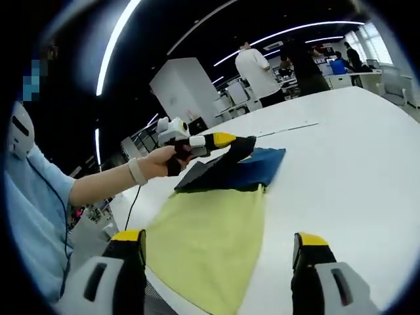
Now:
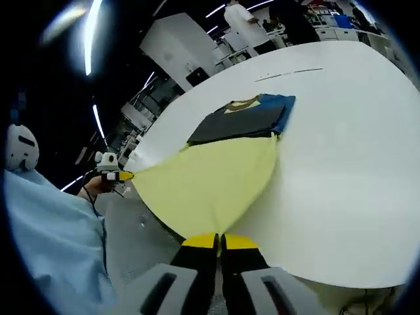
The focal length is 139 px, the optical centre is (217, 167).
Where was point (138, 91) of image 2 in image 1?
[141, 128]
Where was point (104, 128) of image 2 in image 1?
[101, 155]
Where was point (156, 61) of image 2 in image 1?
[161, 103]
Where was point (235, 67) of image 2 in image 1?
[232, 121]
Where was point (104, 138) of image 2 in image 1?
[99, 164]
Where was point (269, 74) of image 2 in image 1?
[262, 132]
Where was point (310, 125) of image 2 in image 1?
[300, 196]
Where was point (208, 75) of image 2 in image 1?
[207, 127]
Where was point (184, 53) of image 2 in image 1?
[188, 100]
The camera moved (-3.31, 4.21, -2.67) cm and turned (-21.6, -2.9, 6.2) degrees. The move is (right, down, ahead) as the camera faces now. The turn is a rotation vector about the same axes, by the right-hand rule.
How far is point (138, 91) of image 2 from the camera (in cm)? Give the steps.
In image 1: (141, 128)
Lens distortion: too large to triangulate
Estimated depth: about 419.1 cm
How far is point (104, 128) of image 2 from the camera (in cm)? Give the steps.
In image 1: (101, 155)
Lens distortion: too large to triangulate
Estimated depth: about 398.7 cm
